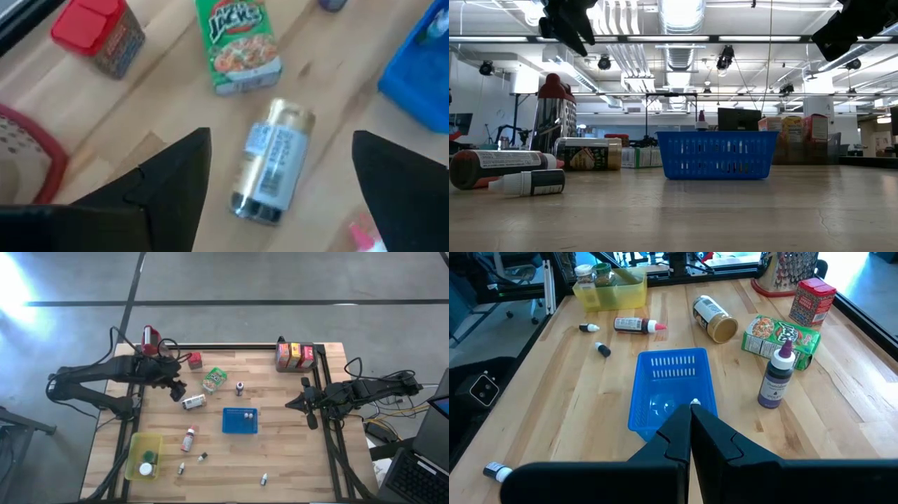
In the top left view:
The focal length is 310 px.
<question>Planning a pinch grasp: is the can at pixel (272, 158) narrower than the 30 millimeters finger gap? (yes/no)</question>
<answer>no</answer>
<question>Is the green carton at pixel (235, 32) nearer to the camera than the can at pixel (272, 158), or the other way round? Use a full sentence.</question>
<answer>From the camera's viewpoint, the closer of the can at pixel (272, 158) and the green carton at pixel (235, 32) is the can.</answer>
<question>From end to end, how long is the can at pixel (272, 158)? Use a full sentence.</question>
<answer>Lengthwise, the can at pixel (272, 158) comes in at around 110 millimeters.</answer>
